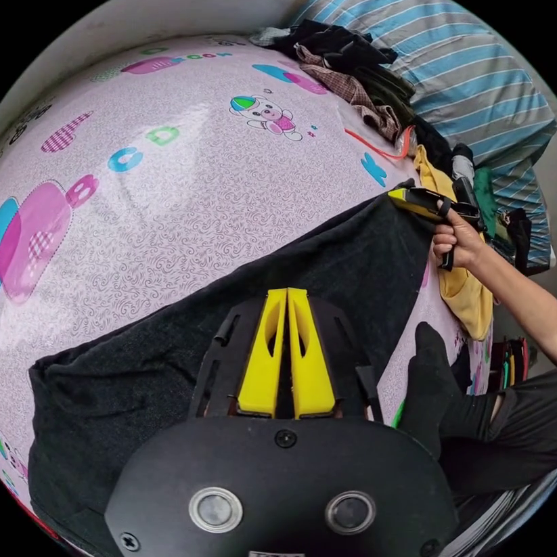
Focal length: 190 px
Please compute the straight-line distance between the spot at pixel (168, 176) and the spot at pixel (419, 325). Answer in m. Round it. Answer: It's about 0.54 metres.
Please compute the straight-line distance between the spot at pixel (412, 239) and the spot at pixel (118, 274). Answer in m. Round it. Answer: It's about 0.56 metres.
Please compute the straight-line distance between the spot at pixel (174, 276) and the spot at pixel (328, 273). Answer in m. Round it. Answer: It's about 0.20 metres.
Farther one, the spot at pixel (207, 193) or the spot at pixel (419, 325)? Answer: The spot at pixel (419, 325) is more distant.
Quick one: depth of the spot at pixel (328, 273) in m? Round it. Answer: It's roughly 0.27 metres from the lens.
